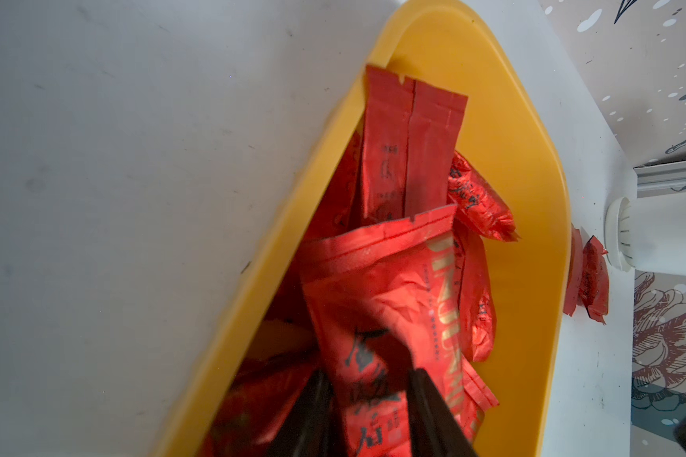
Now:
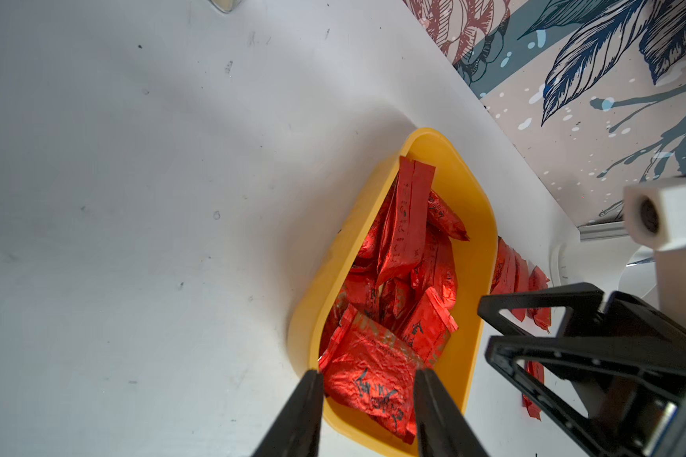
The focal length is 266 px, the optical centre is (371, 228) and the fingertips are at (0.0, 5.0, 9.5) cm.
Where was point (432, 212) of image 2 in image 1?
[455, 199]
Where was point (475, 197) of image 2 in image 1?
[531, 151]
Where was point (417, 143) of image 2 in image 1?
[416, 36]
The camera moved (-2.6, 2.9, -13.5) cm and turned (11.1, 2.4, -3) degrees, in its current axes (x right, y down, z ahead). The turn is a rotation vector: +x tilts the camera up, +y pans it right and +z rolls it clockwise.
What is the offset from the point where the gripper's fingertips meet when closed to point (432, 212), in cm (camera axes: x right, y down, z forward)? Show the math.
Match in image 1: (455, 199)
Lens distortion: small
Without the rotation = (455, 199) rotated by (-11.1, -2.4, 3) degrees = (443, 255)
Disparity in y = 255 - 212 = 43 px
Pixels from centre = 255 - 228 = 27 px
Depth = (focal length * move down - pixels from centre * move ahead) / disparity = (266 * 2.9 - 27 * (-13.5)) / 43 = (771.4 - (-364.5)) / 43 = 1135.9 / 43 = 26.4 cm
Right of the camera = (x - centre x) * depth / focal length = (432 - 371) * 26.4 / 266 = 6.1 cm
Down from the camera = (y - centre y) * depth / focal length = (212 - 228) * 26.4 / 266 = -1.6 cm
Offset = (right, down, depth) - fingertips = (6.1, -1.6, 26.4) - (0.0, 5.0, 9.5) = (6.1, -6.6, 16.9) cm
Is that point where the fingertips would close? no
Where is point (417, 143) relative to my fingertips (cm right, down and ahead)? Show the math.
Match in image 1: (416, 36)
Lens distortion: small
Without the rotation = (416, 36) rotated by (-11.1, -2.4, 3) degrees = (408, 108)
Disparity in y = 108 - 143 = -35 px
Pixels from centre = 108 - 228 = -120 px
Depth = (focal length * move down - pixels from centre * move ahead) / disparity = (266 * 2.9 - (-120) * (-13.5)) / (-35) = (771.4 - 1620) / (-35) = -848.6 / (-35) = 24.2 cm
Right of the camera ~ 4.2 cm
Down from the camera ~ -7.3 cm
Offset = (right, down, depth) - fingertips = (4.2, -7.3, 24.2) - (0.0, 5.0, 9.5) = (4.2, -12.3, 14.7) cm
Is that point where the fingertips would close? no
